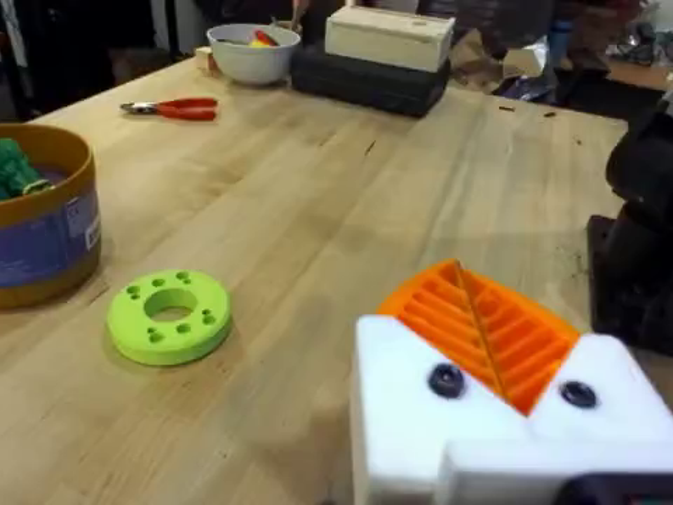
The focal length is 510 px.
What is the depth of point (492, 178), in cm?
64.4
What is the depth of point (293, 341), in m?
0.39
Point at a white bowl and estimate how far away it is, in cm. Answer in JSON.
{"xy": [254, 52], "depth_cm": 78.7}
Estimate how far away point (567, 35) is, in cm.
162.6
